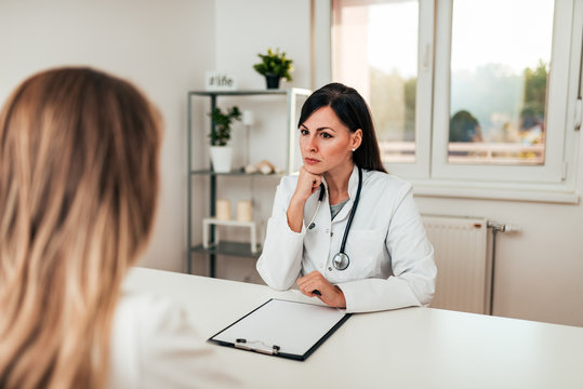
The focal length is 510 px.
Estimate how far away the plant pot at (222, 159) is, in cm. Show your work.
Edge pixels: (220, 145), (220, 173)
Real size ≈ 16.2 cm
Size in pixels = 173 - 145 = 28 px
Depth = focal length × real size / size in pixels = 510 × 16.2 / 28 = 295.1 cm
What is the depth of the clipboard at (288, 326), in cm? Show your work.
Edge pixels: (207, 340), (351, 314)
Real size ≈ 36.3 cm
Size in pixels = √((351 - 207)² + (340 - 314)²) = 146 px
Depth = focal length × real size / size in pixels = 510 × 36.3 / 146 = 126.8 cm
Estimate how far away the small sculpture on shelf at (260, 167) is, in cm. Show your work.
Edge pixels: (244, 167), (275, 167)
Real size ≈ 18.7 cm
Size in pixels = 275 - 244 = 31 px
Depth = focal length × real size / size in pixels = 510 × 18.7 / 31 = 307.6 cm
